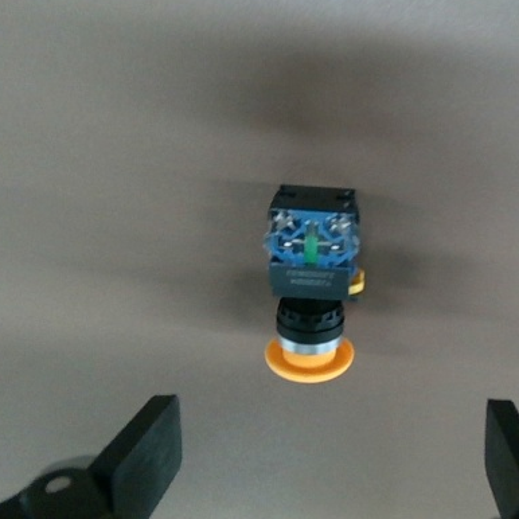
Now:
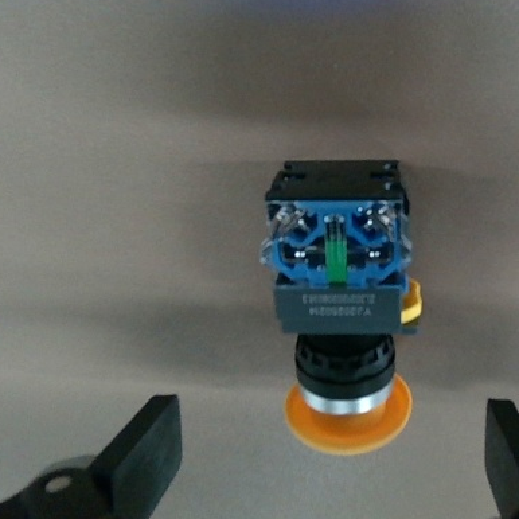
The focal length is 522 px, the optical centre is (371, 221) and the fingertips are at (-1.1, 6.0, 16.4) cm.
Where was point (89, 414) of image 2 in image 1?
[103, 349]
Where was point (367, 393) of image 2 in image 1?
[324, 340]
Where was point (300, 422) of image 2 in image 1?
[276, 360]
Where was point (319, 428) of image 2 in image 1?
[289, 364]
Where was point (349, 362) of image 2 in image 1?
[313, 319]
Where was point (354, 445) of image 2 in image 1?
[313, 377]
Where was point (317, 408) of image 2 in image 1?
[289, 349]
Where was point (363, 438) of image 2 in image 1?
[320, 372]
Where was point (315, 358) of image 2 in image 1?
[291, 314]
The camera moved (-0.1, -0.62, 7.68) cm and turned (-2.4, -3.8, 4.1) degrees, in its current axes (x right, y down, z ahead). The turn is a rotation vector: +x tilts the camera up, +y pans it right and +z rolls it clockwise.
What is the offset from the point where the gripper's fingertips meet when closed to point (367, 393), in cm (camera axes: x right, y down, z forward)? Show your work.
Same point in image 1: (324, 340)
Lens distortion: small
Without the rotation = (324, 340) rotated by (2.4, 3.8, -4.1) degrees = (367, 319)
Disparity in y = 319 − 393 = -74 px
Pixels from centre = 319 − 221 = 98 px
Depth = (focal length × move down − pixels from centre × move ahead) ÷ disparity = (522 × (-0.62) − 98 × 7.68) ÷ (-74) = (-323.64 − 752.64) ÷ (-74) = -1076.28 ÷ (-74) = 14.5 cm
Right of the camera = (x − centre x) × depth ÷ focal length = (367 − 371) × 14.5 ÷ 522 = -0.1 cm
Down from the camera = (y − centre y) × depth ÷ focal length = (393 − 221) × 14.5 ÷ 522 = 4.8 cm
From the fingertips = (right, down, depth) − fingertips = (-0.1, 4.8, 14.5) − (-1.1, 6.0, 16.4) = (1.0, -1.2, -1.9) cm
Between the fingers? maybe
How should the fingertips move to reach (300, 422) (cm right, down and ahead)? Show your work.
Same point in image 1: (276, 360)
Lens distortion: small
Without the rotation = (276, 360) rotated by (2.4, 3.8, -4.1) degrees = (321, 341)
Disparity in y = 341 − 422 = -81 px
Pixels from centre = 341 − 221 = 120 px
Depth = (focal length × move down − pixels from centre × move ahead) ÷ disparity = (522 × (-0.62) − 120 × 7.68) ÷ (-81) = (-323.64 − 921.6) ÷ (-81) = -1245.24 ÷ (-81) = 15.4 cm
Right of the camera = (x − centre x) × depth ÷ focal length = (300 − 371) × 15.4 ÷ 522 = -2.1 cm
Down from the camera = (y − centre y) × depth ÷ focal length = (422 − 221) × 15.4 ÷ 522 = 5.9 cm
From the fingertips = (right, down, depth) − fingertips = (-2.1, 5.9, 15.4) − (-1.1, 6.0, 16.4) = (-1.0, -0.1, -1.0) cm
Between the fingers? yes
